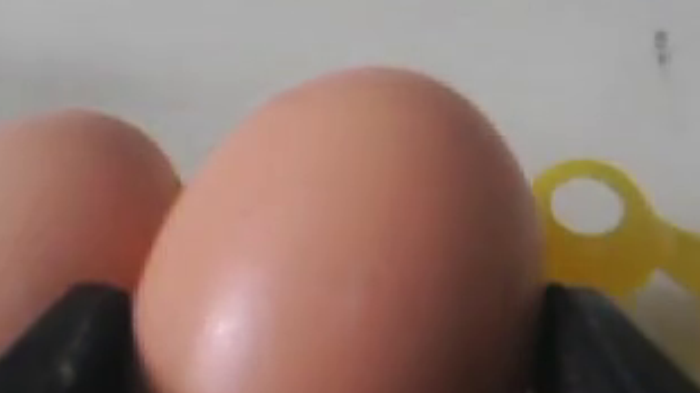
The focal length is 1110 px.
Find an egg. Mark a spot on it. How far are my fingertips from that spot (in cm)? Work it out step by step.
Where the fingertips would meet: at (339, 364), depth ~ 12.0 cm
Egg: at (339, 290), depth ~ 10.0 cm
Ahead = object depth - fingertip depth = 10.0 - 12.0 = -2.0 cm
Right of the fingertips ~ 0.0 cm
Down from the fingertips ~ -1.2 cm
Distance = sqrt(ahead**2 + right**2 + down**2) = sqrt((-2.0)**2 + 0.0**2 + (-1.2)**2) = 2.3 cm
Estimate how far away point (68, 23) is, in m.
0.22
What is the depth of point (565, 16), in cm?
21.5
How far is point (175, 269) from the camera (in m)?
0.11
